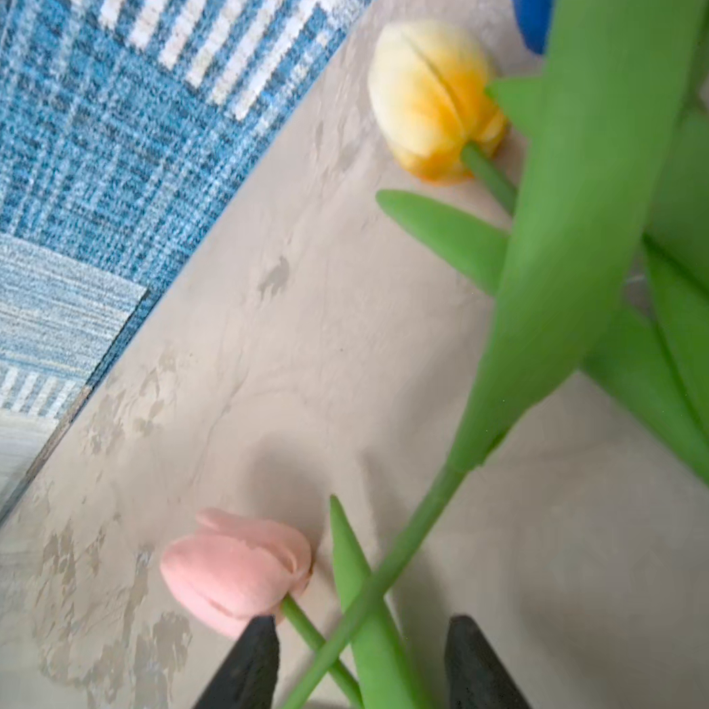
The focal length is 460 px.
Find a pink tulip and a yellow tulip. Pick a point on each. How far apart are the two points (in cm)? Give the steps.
Pink tulip: at (230, 571), depth ≈ 13.2 cm
Yellow tulip: at (429, 74), depth ≈ 11.2 cm
Gap in the image plane ≈ 13.3 cm
Depth gap = 13.2 - 11.2 = 2.0 cm
Total distance = √(gap in the image plane² + depth gap²) = √(13.3² + 2.0²) = 13.4 cm
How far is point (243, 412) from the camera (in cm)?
20.3
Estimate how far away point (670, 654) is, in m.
0.09
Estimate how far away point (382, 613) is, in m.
0.12
